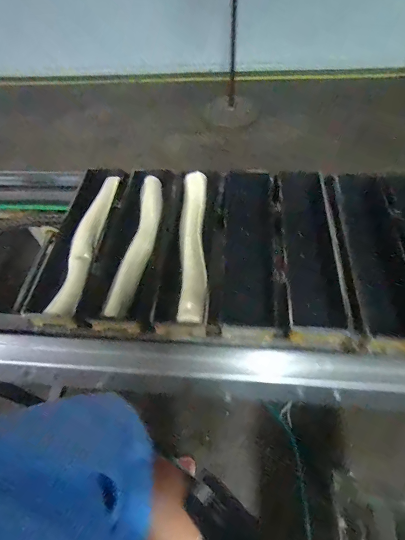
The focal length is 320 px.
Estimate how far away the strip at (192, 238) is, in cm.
62.6
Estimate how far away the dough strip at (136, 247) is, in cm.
64.6
